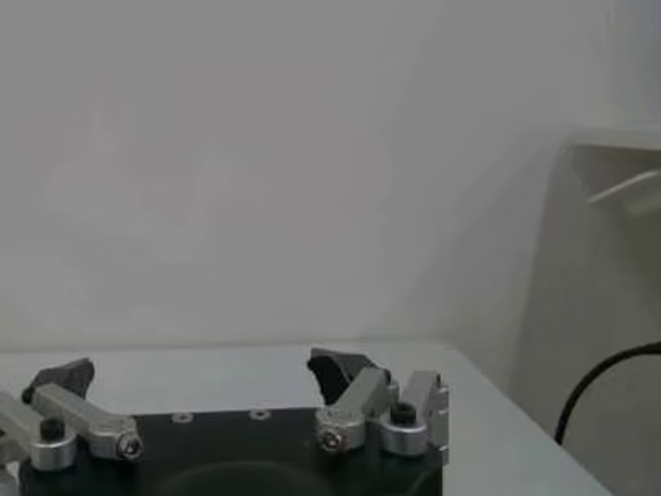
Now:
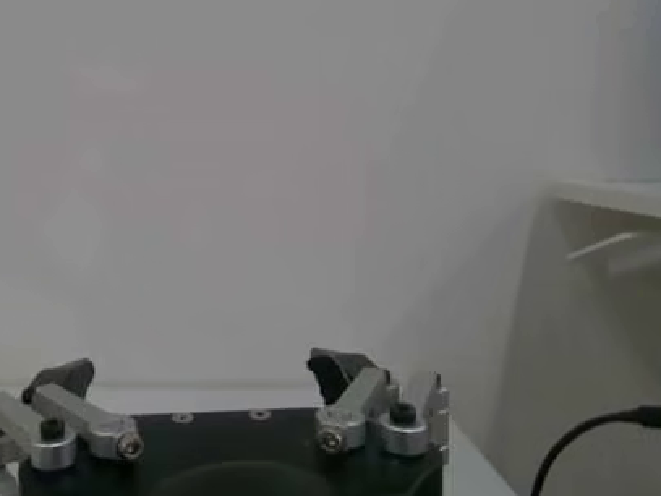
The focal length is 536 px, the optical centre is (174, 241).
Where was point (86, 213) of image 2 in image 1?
[105, 176]
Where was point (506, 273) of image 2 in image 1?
[524, 220]
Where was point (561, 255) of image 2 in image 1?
[580, 200]
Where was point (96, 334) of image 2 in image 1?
[119, 297]
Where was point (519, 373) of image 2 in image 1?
[538, 320]
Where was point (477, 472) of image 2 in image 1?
[500, 413]
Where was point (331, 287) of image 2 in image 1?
[350, 241]
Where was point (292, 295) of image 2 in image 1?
[312, 251]
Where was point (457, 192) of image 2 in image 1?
[475, 141]
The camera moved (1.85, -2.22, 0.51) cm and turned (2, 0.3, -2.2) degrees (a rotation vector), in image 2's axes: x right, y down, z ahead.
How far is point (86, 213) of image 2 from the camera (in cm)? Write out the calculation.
Match in image 1: (105, 176)
Lens distortion: small
Without the rotation = (105, 176) rotated by (-2, -0.3, 2.2) degrees = (105, 192)
Parallax in y = 192 - 213 = -21 px
Pixels from centre = 192 - 241 = -49 px
Depth = (focal length * move down - pixels from centre * move ahead) / parallax = (536 * (-2.22) - (-49) * 0.51) / (-21) = (-1189.92 - (-24.99)) / (-21) = -1164.93 / (-21) = 55.5 cm
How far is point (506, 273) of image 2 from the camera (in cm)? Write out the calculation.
Match in image 1: (524, 220)
Lens distortion: small
Without the rotation = (524, 220) rotated by (-2, -0.3, 2.2) degrees = (520, 252)
Parallax in y = 252 - 273 = -21 px
Pixels from centre = 252 - 241 = 11 px
Depth = (focal length * move down - pixels from centre * move ahead) / parallax = (536 * (-2.22) - 11 * 0.51) / (-21) = (-1189.92 - 5.61) / (-21) = -1195.53 / (-21) = 56.9 cm
